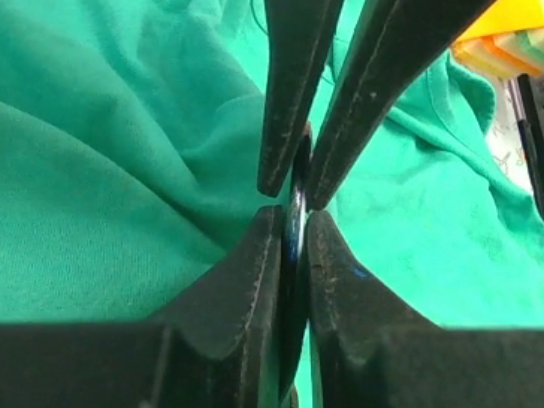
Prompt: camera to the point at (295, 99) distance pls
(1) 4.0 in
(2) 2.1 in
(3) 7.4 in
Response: 1

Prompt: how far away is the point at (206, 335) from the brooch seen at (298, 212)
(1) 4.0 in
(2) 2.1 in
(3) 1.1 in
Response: 2

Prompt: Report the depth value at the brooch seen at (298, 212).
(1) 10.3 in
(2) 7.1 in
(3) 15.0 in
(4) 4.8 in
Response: 4

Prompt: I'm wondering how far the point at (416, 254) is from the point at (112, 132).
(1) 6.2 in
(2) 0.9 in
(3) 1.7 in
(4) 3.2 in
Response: 1

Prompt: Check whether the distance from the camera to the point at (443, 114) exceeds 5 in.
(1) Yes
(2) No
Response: 1

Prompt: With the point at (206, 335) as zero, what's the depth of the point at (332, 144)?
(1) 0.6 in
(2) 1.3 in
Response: 2

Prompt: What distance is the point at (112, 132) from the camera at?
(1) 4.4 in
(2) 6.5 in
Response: 2

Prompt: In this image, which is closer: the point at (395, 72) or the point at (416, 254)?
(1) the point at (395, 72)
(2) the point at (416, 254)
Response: 1

